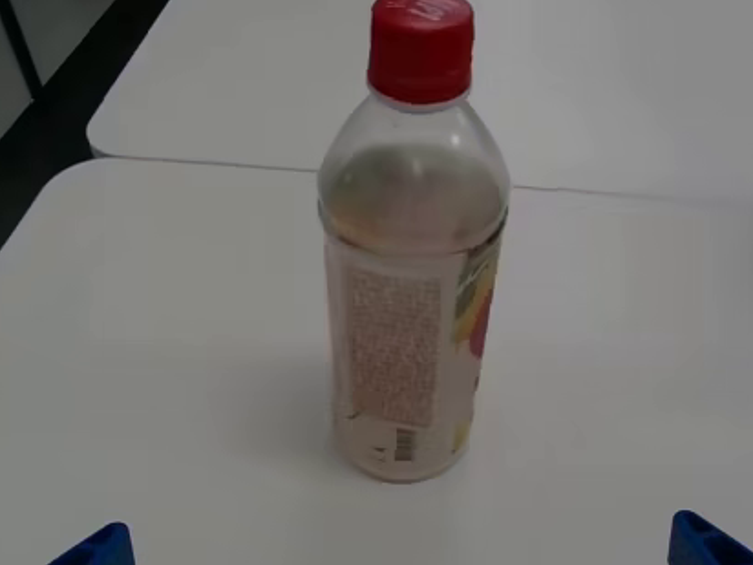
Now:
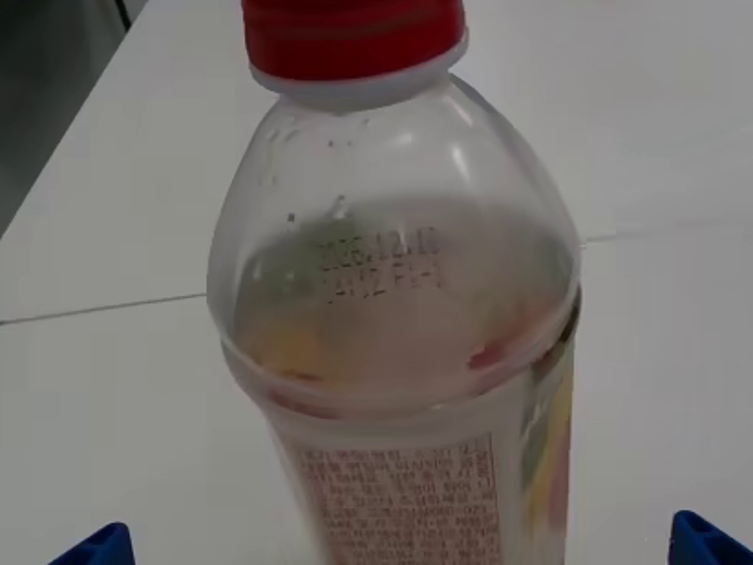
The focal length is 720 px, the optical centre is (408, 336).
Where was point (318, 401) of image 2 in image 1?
[363, 243]
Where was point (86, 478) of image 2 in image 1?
[173, 280]
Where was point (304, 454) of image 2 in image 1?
[348, 270]
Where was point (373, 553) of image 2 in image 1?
[370, 334]
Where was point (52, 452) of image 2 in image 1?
[149, 258]
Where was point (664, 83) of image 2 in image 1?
[674, 70]
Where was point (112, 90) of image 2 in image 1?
out of view
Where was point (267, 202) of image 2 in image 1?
[360, 142]
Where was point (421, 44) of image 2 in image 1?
[446, 89]
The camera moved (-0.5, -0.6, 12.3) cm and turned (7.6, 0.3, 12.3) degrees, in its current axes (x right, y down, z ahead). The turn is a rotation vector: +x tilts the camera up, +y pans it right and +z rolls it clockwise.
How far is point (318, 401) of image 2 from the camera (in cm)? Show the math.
Match in image 1: (363, 243)
Lens distortion: small
Corrected for the turn = (363, 243) rotated by (-7.6, -0.3, -12.3) degrees = (351, 350)
Parallax in y = 350 − 401 = -51 px
Pixels from centre = 350 − 336 = 14 px
Depth = (focal length × move down − pixels from centre × move ahead) / parallax = (720 × (-0.6) − 14 × 12.3) / (-51) = (-432 − 172.2) / (-51) = -604.2 / (-51) = 11.8 cm
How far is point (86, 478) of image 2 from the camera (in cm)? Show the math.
Match in image 1: (173, 280)
Lens distortion: small
Corrected for the turn = (173, 280) rotated by (-7.6, -0.3, -12.3) degrees = (172, 427)
Parallax in x = 172 − 86 = 86 px
Pixels from centre = 172 − 408 = -236 px
Depth = (focal length × move right − pixels from centre × move ahead) / parallax = (720 × (-0.5) − (-236) × 12.3) / 86 = (-360 − (-2902.8)) / 86 = 2542.8 / 86 = 29.6 cm
